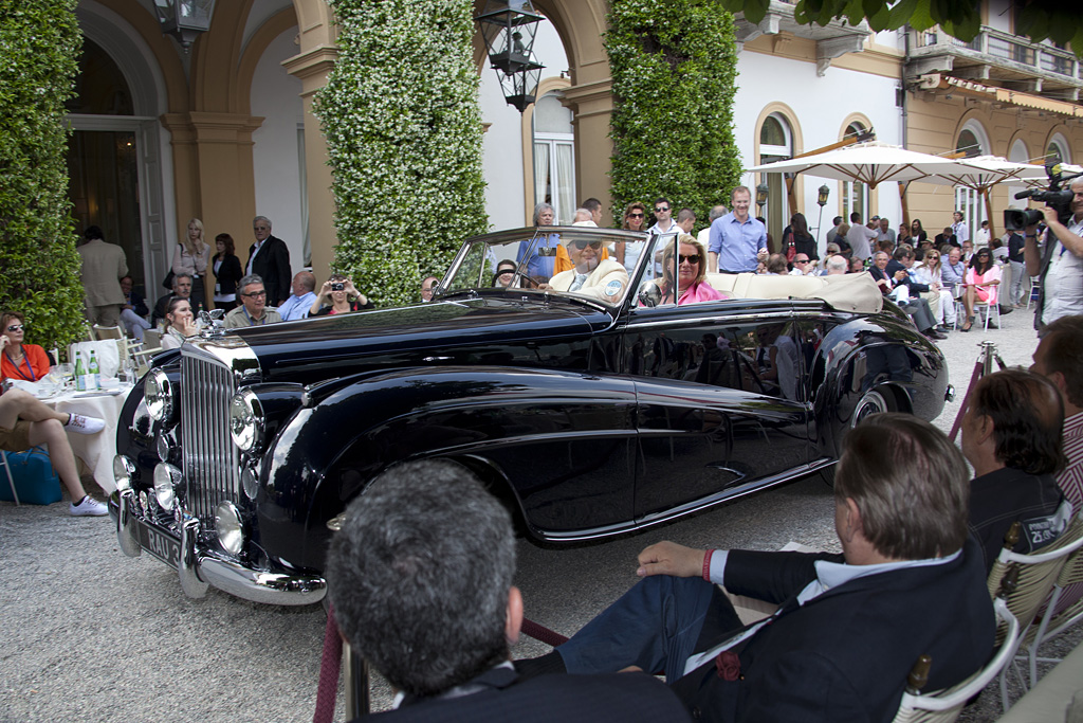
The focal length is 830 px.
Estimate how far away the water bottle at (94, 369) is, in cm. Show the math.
Opposite edges: (94, 349), (93, 389)
True size ≈ 27.2 cm
Size in pixels = √((94 − 93)² + (389 − 349)²) = 40 px
Depth = focal length × true size ÷ size in pixels = 830 × 27.2 ÷ 40 = 564.4 cm
